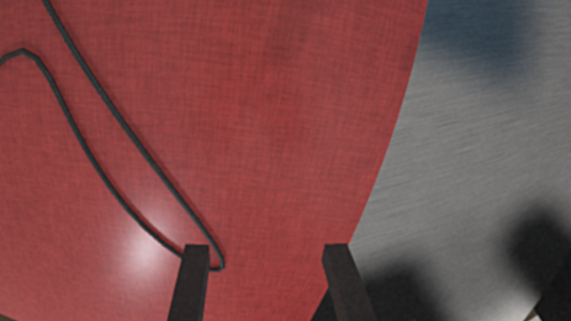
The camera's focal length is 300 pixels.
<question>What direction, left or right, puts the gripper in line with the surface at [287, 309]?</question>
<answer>right</answer>
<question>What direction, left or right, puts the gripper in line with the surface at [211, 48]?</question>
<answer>left</answer>
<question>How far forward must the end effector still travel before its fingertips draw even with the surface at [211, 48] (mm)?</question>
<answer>48 mm</answer>
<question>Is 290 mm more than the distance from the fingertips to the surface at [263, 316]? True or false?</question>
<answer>true</answer>
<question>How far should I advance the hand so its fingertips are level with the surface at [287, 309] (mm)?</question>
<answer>65 mm</answer>
